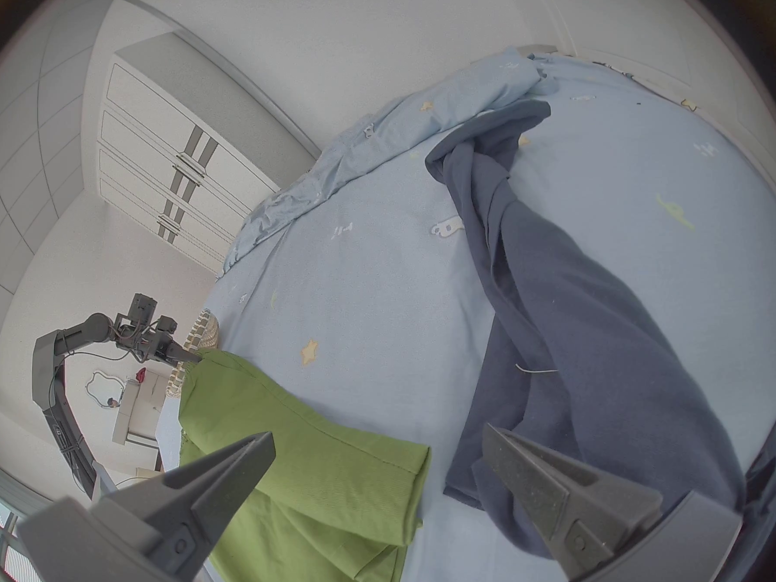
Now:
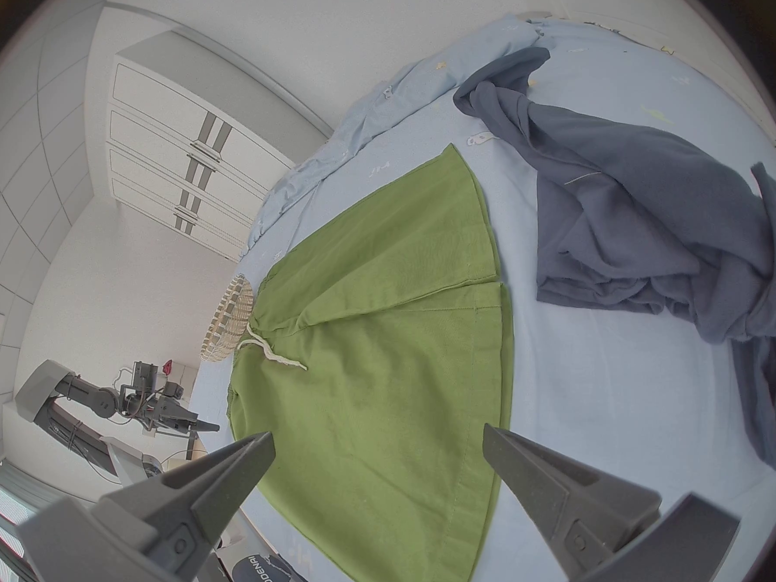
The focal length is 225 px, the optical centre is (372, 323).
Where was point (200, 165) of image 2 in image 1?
[185, 178]
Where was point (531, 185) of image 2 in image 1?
[485, 321]
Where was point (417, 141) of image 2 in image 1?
[384, 202]
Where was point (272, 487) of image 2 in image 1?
[218, 557]
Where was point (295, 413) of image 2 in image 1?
hidden
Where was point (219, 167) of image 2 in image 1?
[203, 182]
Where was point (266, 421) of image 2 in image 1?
hidden
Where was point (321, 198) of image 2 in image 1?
[288, 244]
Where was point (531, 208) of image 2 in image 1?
[475, 361]
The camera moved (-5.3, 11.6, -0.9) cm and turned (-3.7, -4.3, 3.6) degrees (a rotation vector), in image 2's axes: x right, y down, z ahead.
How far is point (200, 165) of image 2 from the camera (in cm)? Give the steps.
Match in image 1: (185, 178)
Lens distortion: too large to triangulate
Estimated depth ≈ 110.8 cm
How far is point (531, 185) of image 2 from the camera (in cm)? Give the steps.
Match in image 1: (485, 321)
Lens distortion: too large to triangulate
Estimated depth ≈ 16.9 cm
